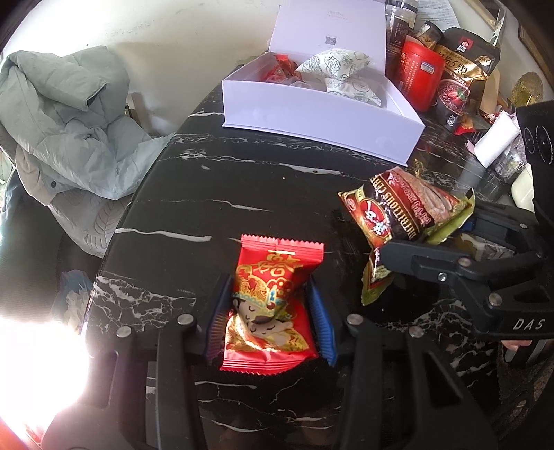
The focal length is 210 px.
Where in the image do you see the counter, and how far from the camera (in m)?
(194, 193), 0.172 m

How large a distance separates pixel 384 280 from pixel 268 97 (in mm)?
194

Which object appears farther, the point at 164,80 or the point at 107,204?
the point at 164,80

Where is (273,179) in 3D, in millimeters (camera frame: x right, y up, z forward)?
(3, 37, 184)

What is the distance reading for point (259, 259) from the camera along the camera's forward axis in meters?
0.12

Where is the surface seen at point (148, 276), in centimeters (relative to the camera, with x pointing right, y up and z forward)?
(-8.6, -3.8, 12.8)

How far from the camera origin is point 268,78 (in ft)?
0.94

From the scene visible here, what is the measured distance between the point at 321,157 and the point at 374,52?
12.10 inches

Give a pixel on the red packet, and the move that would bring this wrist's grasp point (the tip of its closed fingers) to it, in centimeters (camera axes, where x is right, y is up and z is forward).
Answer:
[273, 305], offset (0.2, -0.5, -3.4)

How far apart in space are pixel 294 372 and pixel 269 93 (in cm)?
23.4

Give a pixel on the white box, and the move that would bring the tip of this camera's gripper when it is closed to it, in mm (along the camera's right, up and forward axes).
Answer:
[311,114], offset (43, 145, 67)

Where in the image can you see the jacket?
(69, 117)

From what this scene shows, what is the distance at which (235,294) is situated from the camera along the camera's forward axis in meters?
0.11

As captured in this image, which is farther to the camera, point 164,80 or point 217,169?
point 164,80

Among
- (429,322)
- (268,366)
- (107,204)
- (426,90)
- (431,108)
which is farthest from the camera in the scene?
(107,204)

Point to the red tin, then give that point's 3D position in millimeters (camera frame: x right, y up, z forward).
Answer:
(419, 72), at (304, 304, 270)

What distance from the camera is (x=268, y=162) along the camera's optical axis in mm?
197

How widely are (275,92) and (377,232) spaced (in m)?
0.16

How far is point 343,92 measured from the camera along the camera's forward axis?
263mm

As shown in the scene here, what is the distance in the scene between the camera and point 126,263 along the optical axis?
0.431 ft

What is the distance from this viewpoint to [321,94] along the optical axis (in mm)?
176

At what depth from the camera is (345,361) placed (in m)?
0.06
